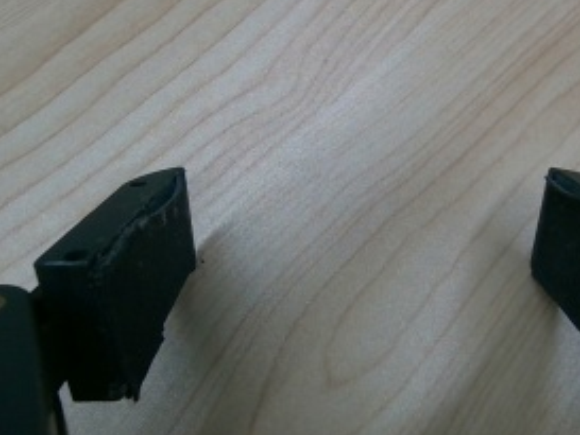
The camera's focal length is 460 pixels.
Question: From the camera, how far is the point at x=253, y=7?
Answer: about 0.14 meters

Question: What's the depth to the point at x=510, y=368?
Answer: about 0.09 meters

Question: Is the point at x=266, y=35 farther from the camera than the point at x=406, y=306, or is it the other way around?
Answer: the point at x=266, y=35

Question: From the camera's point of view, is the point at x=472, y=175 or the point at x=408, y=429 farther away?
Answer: the point at x=472, y=175

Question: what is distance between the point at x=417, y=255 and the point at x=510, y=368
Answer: about 0.03 meters

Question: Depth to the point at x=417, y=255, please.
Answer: about 0.10 meters

